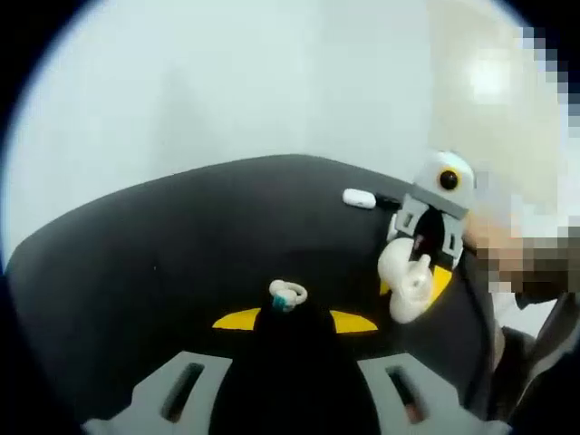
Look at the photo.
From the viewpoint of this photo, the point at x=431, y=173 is 167 mm away.
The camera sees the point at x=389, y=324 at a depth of 122 mm.
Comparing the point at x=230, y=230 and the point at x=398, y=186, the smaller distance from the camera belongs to the point at x=230, y=230.
